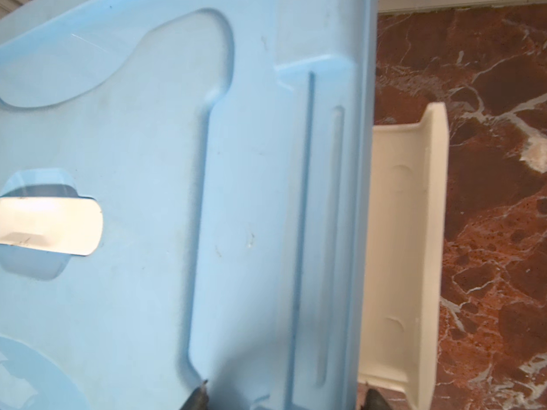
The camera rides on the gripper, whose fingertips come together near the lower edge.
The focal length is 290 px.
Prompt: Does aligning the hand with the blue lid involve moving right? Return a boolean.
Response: false

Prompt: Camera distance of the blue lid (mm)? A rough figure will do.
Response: 116

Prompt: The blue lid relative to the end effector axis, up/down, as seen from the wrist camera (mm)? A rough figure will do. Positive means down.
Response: -81

